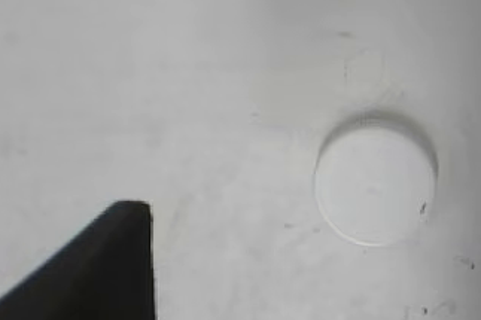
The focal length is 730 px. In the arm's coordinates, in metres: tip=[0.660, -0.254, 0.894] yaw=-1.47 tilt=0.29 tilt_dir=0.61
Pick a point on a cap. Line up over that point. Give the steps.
Cap: at (376, 182)
Where the gripper would land: (370, 126)
Gap right in the picture ≈ 0.001 m
Gap up in the picture ≈ -0.017 m
Picture right, in the arm's axes = (cos(yaw), sin(yaw)) = (cos(-1.47), sin(-1.47)) = (0.101, -0.995)
Picture up, in the arm's axes = (-sin(yaw), cos(yaw)) = (0.995, 0.101)
Move = gap right × picture right + gap up × picture up = 0.001 × (0.101, -0.995) + (-0.017) × (0.995, 0.101) = (-0.017, -0.003) m
Goal = tip + move = (0.660, -0.254) + (-0.017, -0.003) = (0.643, -0.257) m
Distance to move = √((-0.017)² + (-0.003)²) = 0.017 m
Already lined up (within 0.02 m)? 0.017 < 0.02, so yes
